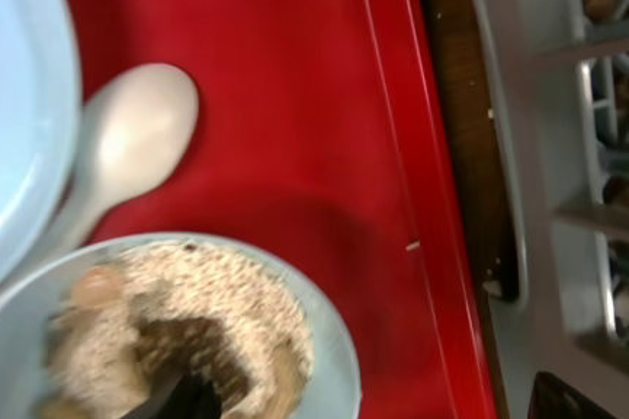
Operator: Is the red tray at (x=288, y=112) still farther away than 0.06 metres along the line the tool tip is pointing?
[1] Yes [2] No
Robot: [1]
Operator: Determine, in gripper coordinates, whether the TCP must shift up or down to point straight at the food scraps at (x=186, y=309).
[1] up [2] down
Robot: [2]
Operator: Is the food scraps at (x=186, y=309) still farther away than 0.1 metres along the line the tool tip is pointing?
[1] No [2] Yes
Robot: [1]
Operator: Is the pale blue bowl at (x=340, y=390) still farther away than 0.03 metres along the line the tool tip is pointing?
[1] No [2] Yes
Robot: [2]
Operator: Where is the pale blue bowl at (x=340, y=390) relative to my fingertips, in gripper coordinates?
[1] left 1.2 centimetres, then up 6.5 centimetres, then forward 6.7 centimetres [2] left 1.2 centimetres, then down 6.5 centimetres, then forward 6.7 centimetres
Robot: [2]
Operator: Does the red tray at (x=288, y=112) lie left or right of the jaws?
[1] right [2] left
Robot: [2]
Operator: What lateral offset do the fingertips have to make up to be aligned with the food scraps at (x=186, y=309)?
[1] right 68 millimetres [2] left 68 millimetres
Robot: [2]
